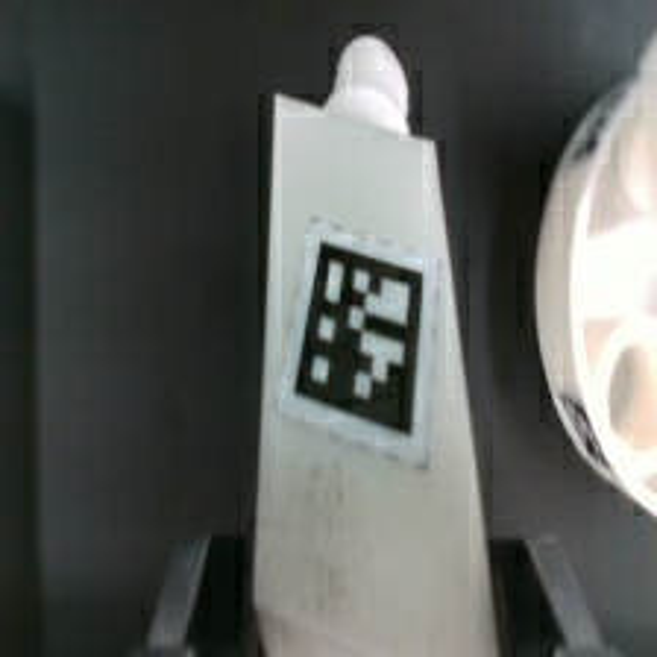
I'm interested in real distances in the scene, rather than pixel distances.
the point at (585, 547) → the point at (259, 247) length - 0.159 m
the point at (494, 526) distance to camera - 0.203 m
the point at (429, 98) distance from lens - 0.194 m
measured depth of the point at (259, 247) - 0.199 m
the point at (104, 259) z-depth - 0.202 m
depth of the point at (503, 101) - 0.193 m
